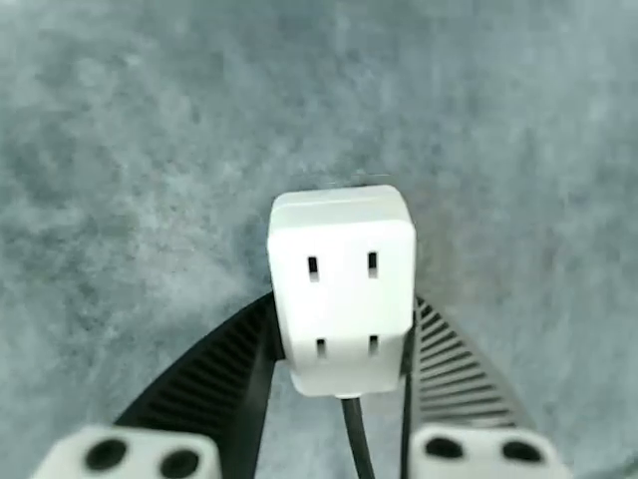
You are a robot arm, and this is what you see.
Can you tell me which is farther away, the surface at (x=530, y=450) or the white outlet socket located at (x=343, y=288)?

white outlet socket located at (x=343, y=288)

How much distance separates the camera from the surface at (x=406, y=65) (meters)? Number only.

0.087

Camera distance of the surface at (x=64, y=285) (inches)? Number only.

4.3

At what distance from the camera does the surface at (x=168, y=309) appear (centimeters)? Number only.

11.5

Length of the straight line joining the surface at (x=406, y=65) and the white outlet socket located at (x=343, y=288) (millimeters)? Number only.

48

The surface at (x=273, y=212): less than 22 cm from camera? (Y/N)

Y

